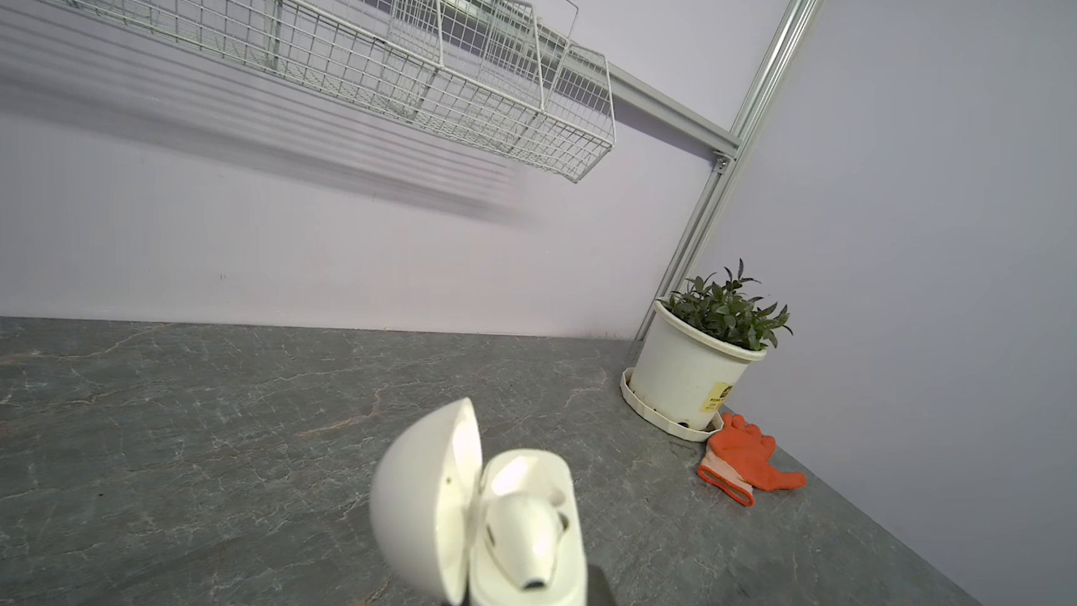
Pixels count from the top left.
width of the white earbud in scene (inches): 0.5
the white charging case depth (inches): 2.9
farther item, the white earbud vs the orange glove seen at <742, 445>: orange glove
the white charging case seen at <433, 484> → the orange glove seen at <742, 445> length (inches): 25.3
